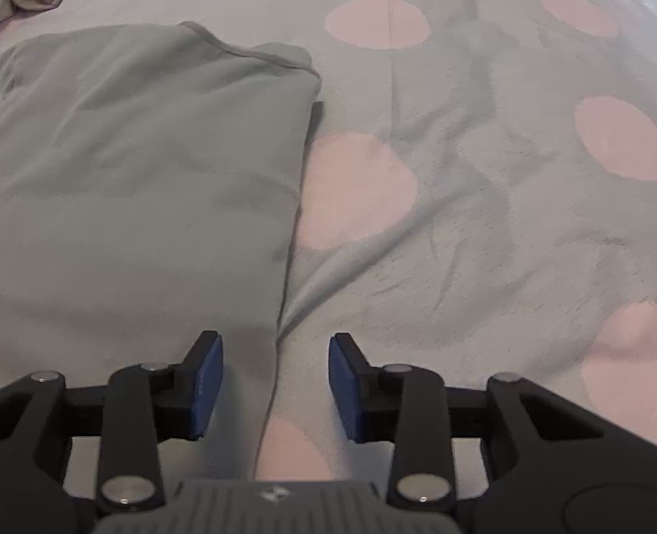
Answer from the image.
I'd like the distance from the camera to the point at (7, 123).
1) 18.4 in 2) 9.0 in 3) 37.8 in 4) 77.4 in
2
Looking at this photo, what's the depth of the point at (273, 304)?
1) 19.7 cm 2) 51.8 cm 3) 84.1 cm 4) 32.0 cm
1
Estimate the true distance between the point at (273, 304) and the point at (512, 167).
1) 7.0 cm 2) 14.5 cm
2
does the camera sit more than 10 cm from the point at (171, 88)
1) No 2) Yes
2
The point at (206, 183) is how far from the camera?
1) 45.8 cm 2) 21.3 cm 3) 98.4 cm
2
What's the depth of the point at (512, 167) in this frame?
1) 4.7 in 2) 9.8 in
2
